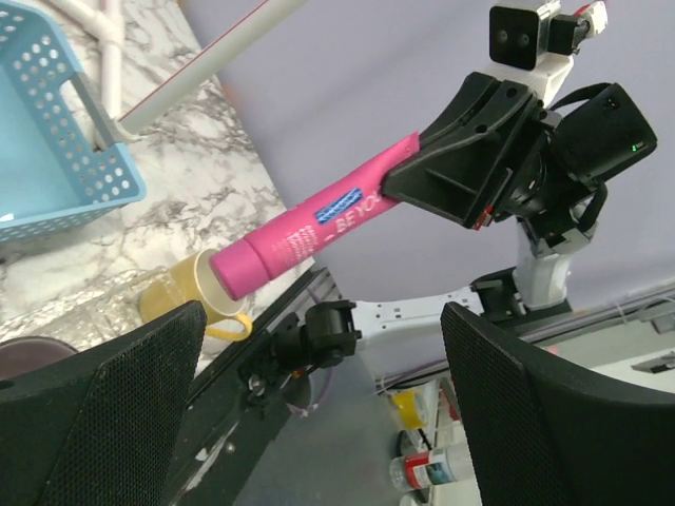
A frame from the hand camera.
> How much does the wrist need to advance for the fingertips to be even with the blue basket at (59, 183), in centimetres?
Approximately 26.6 cm.
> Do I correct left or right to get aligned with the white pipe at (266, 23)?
Left.
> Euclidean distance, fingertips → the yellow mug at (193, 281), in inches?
Approximately 12.2 in.
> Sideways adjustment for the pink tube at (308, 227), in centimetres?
Left by 1.1 cm.
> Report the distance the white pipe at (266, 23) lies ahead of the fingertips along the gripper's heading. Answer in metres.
Approximately 0.367 m.
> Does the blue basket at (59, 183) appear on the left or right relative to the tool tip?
Left.
